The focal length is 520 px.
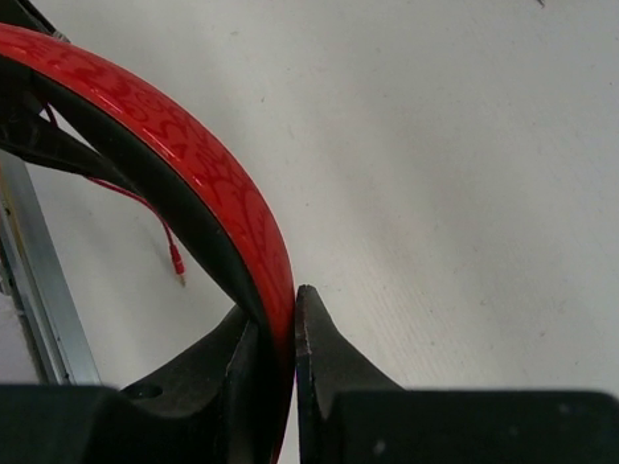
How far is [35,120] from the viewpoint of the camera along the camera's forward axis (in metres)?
0.23

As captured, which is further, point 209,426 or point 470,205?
point 470,205

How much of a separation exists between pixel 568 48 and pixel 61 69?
0.43 m

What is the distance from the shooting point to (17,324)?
395mm

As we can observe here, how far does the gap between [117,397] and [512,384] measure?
38.2 centimetres

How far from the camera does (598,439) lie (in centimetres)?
3.2

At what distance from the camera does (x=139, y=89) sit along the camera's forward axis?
0.350ft

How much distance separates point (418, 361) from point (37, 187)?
1.088 feet

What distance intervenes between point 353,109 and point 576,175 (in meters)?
0.18

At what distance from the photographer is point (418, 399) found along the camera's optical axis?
0.113 ft

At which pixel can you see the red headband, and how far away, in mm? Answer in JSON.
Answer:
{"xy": [147, 114], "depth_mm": 102}

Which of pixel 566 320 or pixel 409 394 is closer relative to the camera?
pixel 409 394

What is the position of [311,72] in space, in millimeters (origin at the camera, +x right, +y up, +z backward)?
(2, 132, -431)

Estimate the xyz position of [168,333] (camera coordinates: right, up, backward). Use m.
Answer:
(-0.107, -0.077, -0.390)

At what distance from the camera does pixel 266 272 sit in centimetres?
10.9

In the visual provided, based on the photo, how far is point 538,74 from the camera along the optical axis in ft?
1.38

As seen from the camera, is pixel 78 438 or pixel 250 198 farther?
pixel 250 198

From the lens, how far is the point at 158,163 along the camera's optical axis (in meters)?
0.10
